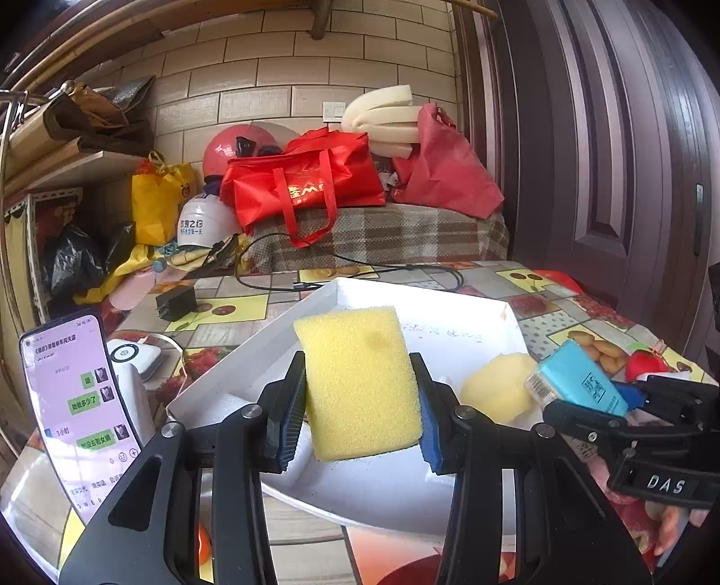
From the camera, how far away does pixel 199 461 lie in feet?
0.206

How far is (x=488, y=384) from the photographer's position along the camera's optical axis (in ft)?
0.588

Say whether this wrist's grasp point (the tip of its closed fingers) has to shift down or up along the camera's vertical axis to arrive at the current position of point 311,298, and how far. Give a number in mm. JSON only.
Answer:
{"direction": "up", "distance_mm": 30}

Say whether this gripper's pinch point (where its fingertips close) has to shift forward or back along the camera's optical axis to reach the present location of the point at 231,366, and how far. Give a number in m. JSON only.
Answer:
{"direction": "forward", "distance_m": 0.086}

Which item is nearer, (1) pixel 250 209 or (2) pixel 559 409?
(2) pixel 559 409

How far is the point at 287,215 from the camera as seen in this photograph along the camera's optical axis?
605 mm

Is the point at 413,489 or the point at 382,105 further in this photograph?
the point at 382,105

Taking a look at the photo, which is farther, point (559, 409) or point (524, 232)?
point (524, 232)

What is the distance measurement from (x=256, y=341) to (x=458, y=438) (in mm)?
218

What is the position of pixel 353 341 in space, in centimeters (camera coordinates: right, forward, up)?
(-0.1, 10.2, -1.7)

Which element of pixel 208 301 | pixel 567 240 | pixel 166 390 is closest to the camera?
pixel 166 390

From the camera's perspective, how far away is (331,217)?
0.599 meters

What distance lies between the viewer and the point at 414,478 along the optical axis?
0.501ft

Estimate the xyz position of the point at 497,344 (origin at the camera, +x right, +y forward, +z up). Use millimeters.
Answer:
(173, 304, -62)

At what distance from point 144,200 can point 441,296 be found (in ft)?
2.554

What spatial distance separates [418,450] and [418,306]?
21.5cm

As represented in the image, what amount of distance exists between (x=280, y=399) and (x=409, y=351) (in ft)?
0.759

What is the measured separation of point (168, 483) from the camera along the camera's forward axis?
4.4 centimetres

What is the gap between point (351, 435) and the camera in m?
0.086

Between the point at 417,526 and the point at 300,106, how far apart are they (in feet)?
3.601

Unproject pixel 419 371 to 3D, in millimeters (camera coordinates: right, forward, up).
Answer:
(23, 98, -28)

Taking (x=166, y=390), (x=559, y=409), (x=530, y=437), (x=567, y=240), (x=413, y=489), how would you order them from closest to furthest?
(x=530, y=437), (x=559, y=409), (x=413, y=489), (x=166, y=390), (x=567, y=240)

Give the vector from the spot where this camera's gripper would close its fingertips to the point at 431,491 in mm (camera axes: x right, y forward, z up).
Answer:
(49, 11, -93)

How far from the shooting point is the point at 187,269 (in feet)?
2.113

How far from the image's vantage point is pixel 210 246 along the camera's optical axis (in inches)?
27.16

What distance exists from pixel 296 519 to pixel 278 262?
0.622 m

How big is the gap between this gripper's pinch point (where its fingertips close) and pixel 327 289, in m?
0.250
